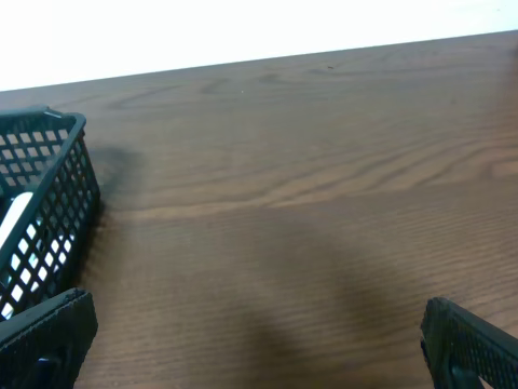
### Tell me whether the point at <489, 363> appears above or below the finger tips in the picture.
below

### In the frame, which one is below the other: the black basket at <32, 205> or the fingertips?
the fingertips

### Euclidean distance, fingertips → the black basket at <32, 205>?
189mm

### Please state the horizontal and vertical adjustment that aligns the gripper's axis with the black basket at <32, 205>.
left: 141mm, down: 27mm

